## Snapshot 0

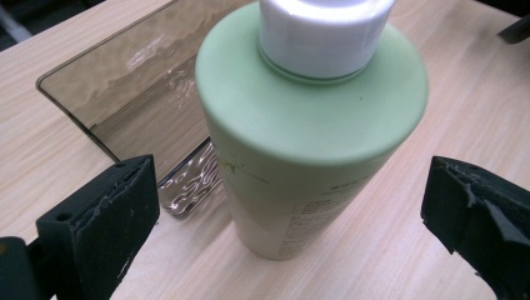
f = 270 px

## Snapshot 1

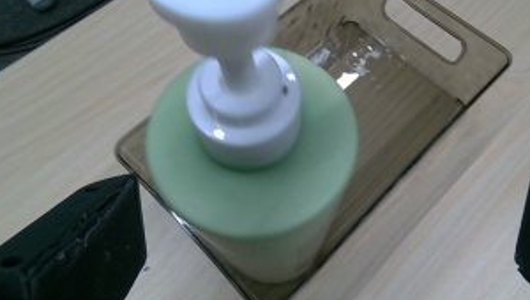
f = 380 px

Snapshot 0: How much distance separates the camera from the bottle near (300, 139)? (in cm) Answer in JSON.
{"answer_cm": 7.6}
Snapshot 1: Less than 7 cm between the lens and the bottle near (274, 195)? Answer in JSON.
{"answer": false}
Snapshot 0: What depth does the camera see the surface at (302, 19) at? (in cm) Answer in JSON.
{"answer_cm": 6.5}
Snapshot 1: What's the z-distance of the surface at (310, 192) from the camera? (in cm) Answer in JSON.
{"answer_cm": 13.3}
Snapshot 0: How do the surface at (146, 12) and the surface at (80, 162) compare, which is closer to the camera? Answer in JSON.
{"answer": "surface at (80, 162)"}
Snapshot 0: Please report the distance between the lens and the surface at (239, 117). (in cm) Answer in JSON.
{"answer_cm": 7.9}
